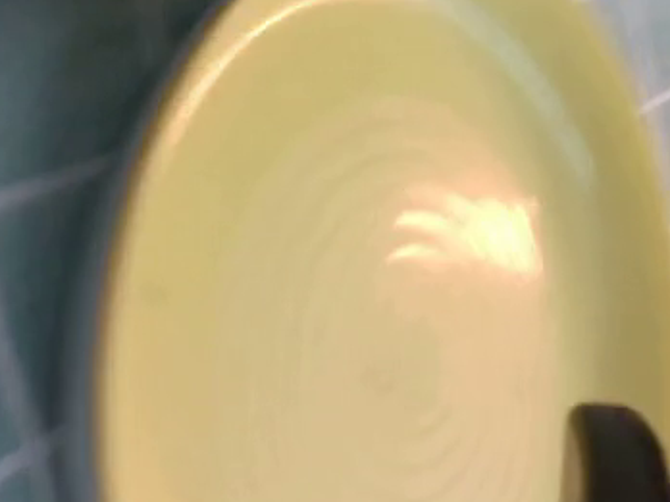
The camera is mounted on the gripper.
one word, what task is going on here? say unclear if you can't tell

unclear

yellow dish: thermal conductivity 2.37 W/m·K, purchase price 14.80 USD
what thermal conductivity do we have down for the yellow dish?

The yellow dish's thermal conductivity is listed as 2.37 W/m·K.

From where this photo was taken, how far away is the surface at [534, 102] in centimeters? Round it. Tell me briefly.

About 30cm.

Tell me: the plate near [374, 304] or the surface at [601, 360], which is nearer the camera? Tell me briefly.

Going with the plate near [374, 304].

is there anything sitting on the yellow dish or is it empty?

empty

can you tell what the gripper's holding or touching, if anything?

not clear from this view

